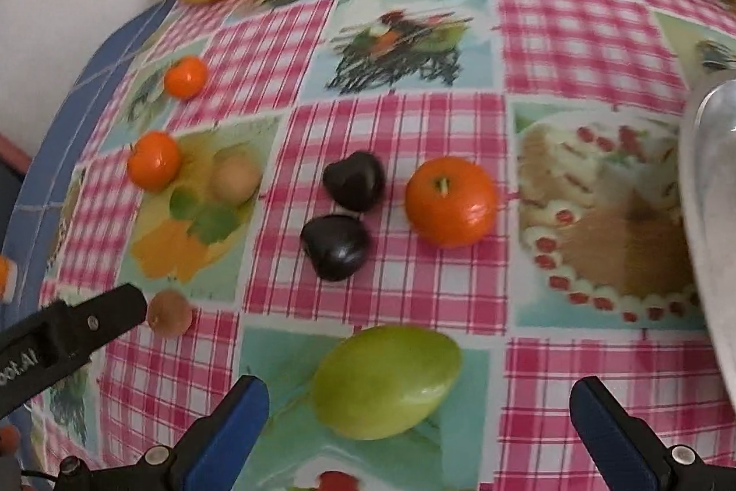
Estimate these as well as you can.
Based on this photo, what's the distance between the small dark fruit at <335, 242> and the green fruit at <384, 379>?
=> 56 mm
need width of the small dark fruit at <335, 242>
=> 26 mm
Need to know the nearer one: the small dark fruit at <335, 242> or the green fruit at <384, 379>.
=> The green fruit
